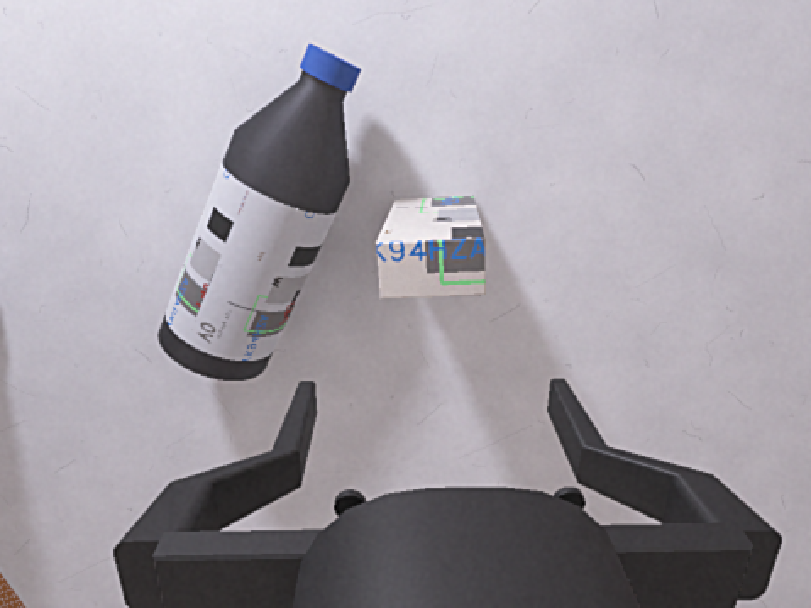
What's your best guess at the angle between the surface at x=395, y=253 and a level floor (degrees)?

approx. 1 degree

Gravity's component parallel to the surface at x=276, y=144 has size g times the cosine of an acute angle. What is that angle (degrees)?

approx. 59 degrees

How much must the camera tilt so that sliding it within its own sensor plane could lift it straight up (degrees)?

approx. 70 degrees

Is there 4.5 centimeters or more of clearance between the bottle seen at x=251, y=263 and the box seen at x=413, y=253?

no

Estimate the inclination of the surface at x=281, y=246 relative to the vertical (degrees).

approx. 58 degrees

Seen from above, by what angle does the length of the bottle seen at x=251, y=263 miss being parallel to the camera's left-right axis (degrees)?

approx. 64 degrees

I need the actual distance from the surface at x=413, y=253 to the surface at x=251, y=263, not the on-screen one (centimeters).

approx. 10.0 centimeters

